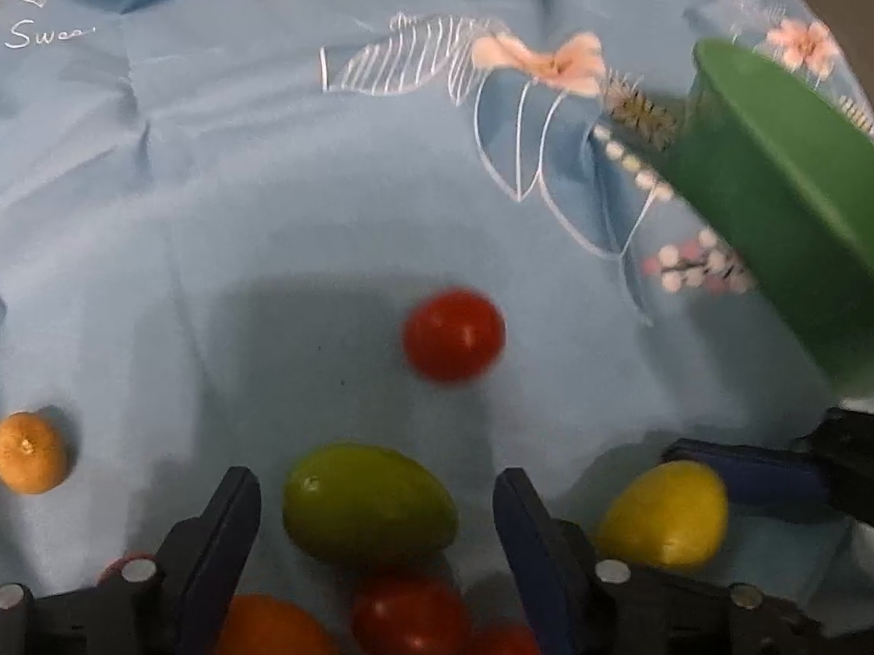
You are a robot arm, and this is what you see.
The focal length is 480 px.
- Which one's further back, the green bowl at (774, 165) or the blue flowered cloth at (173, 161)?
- The blue flowered cloth.
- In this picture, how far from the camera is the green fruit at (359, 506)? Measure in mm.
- 107 millimeters.
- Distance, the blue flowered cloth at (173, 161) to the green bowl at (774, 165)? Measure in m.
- 0.228 meters.
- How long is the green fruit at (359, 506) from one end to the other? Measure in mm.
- 43 millimeters.
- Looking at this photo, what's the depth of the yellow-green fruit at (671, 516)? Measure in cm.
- 9.9 centimeters.
